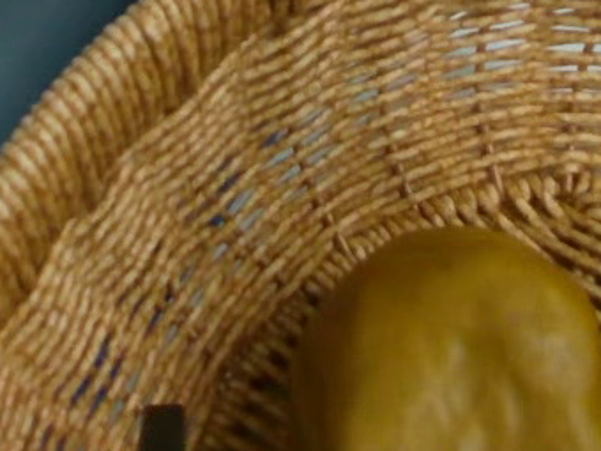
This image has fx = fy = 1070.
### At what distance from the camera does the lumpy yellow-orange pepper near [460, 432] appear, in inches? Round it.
7 in

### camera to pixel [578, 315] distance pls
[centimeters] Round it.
19 cm

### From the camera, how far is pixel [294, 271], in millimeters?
234 mm

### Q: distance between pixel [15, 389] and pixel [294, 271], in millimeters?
70 mm

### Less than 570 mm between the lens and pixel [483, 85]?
yes

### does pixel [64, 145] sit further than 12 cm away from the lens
yes

